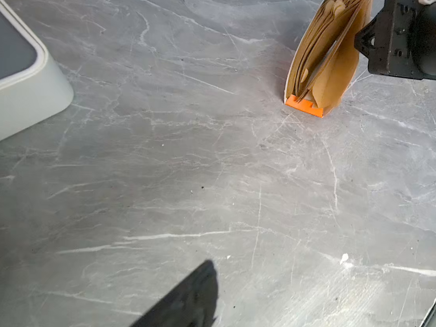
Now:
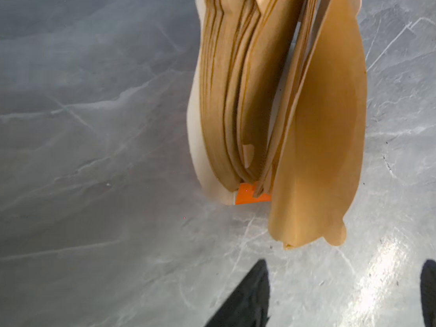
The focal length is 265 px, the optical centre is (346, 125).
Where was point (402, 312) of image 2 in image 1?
[350, 195]
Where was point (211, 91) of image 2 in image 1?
[308, 38]
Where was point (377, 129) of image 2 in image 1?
[360, 106]
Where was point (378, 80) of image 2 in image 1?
[365, 85]
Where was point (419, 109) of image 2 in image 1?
[384, 108]
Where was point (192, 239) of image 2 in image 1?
[262, 108]
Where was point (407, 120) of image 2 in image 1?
[376, 109]
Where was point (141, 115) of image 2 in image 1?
[256, 51]
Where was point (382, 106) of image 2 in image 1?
[365, 97]
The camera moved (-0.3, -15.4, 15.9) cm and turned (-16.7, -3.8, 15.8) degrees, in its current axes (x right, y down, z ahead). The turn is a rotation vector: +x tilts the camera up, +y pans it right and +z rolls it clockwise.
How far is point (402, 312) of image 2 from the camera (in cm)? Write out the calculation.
Same point in image 1: (350, 195)
Lens distortion: small, but non-square pixels can throw off triangulation
Estimated depth: about 19.5 cm
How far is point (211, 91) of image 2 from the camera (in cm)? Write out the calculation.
Same point in image 1: (308, 38)
Lens distortion: small, but non-square pixels can throw off triangulation
Estimated depth: about 11.5 cm
